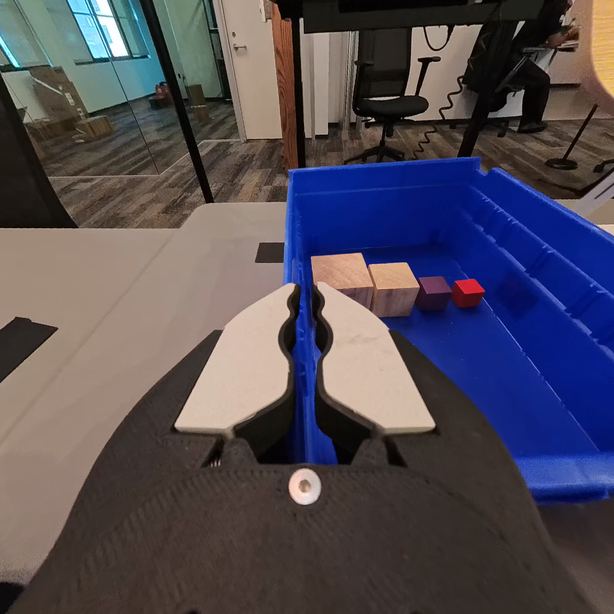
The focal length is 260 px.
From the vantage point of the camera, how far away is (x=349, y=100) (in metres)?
3.472

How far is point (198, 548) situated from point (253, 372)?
0.040 meters

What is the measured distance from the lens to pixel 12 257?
0.452 metres

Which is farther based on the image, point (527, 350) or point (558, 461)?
point (527, 350)

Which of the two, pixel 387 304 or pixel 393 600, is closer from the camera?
pixel 393 600

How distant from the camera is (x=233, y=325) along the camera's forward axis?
0.315 ft

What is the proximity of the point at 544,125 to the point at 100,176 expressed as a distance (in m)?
5.109

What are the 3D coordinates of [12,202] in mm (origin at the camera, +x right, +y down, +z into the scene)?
(-758, -268, 663)

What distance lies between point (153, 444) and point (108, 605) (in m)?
0.026

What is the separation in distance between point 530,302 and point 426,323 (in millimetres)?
81

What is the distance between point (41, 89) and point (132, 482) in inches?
240.04

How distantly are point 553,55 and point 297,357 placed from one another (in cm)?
495.6

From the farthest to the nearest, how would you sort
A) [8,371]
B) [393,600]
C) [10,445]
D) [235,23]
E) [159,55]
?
[235,23] → [159,55] → [8,371] → [10,445] → [393,600]

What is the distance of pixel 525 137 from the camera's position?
3108 mm

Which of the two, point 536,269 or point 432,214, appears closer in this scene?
point 536,269

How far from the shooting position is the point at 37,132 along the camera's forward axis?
3544 millimetres

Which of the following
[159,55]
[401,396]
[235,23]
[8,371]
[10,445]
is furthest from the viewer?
[235,23]

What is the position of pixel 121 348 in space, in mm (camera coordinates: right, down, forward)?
(-182, 41, 252)

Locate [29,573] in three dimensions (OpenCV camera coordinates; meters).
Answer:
(-0.155, 0.149, 0.144)

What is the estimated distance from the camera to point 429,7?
102.0 cm

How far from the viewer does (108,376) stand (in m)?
0.231

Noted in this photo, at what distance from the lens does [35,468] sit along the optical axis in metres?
0.181

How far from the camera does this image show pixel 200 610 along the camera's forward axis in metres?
0.036
